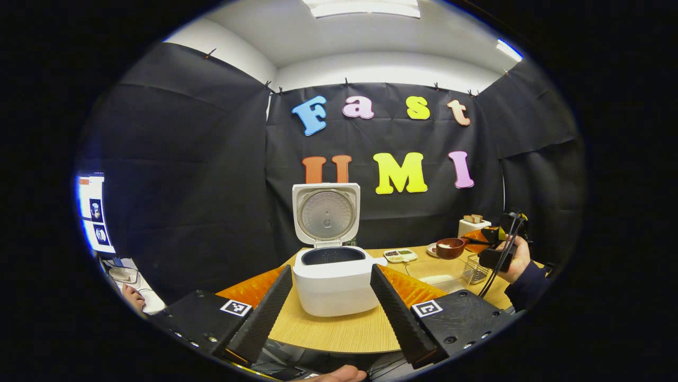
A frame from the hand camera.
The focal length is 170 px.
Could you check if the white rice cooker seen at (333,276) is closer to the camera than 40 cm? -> Yes.
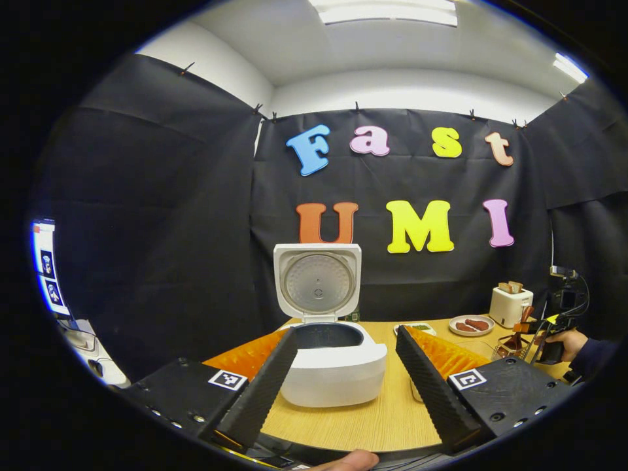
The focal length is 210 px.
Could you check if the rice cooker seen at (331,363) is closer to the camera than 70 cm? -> Yes.
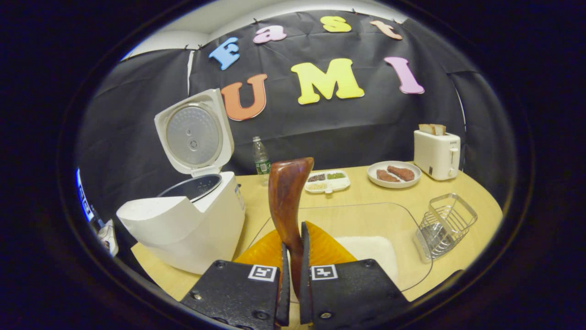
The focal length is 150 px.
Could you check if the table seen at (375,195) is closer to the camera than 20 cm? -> No.
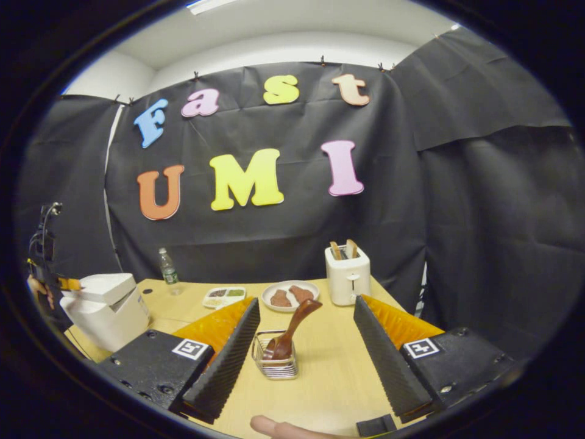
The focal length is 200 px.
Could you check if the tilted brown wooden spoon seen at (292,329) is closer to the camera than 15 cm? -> No.
